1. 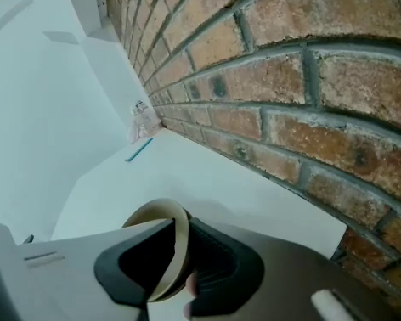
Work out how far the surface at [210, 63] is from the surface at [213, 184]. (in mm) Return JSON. {"result_mm": 206}
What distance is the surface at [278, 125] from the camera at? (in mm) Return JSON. {"result_mm": 142}
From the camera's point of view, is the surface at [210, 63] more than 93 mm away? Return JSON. {"result": true}
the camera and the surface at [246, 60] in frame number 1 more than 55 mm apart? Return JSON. {"result": true}
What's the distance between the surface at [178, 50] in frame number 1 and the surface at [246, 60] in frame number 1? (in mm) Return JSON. {"result_mm": 153}
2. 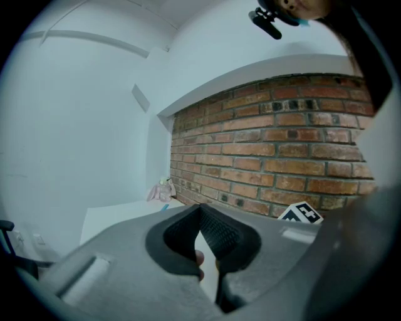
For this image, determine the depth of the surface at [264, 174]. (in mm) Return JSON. {"result_mm": 322}
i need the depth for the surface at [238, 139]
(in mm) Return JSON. {"result_mm": 403}
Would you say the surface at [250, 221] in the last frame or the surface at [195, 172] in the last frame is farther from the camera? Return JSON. {"result": "surface at [195, 172] in the last frame"}
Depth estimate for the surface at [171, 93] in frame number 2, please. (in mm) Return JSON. {"result_mm": 525}
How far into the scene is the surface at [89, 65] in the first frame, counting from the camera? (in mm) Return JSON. {"result_mm": 418}
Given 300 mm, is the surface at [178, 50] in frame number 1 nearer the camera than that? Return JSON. {"result": true}
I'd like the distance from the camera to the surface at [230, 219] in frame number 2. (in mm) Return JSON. {"result_mm": 71}
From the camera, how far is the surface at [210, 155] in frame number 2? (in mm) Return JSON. {"result_mm": 508}
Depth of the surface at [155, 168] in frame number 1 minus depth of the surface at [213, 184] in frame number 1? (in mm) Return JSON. {"result_mm": 114}
